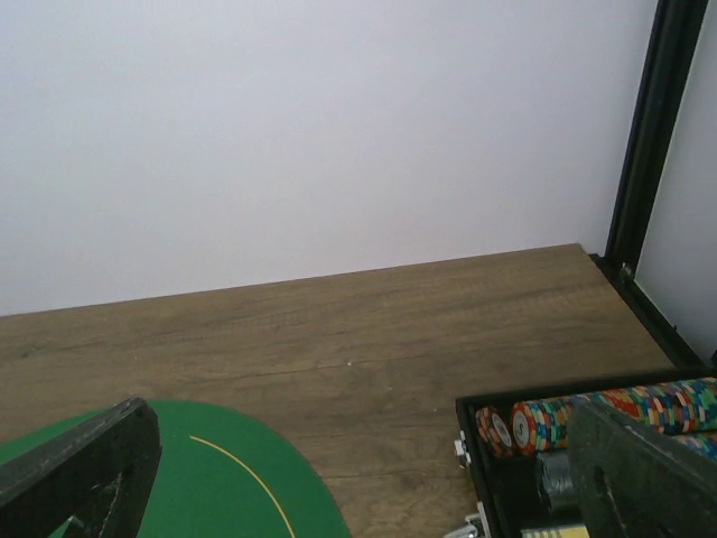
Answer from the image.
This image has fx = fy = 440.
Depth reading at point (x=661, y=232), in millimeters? 497 millimeters
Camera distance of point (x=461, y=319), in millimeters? 488 millimeters
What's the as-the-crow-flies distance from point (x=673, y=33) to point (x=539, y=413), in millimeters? 381 millimeters
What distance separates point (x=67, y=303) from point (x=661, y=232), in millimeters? 793 millimeters
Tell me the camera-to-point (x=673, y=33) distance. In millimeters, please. 412 millimeters
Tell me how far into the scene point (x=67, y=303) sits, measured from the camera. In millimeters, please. 636 millimeters
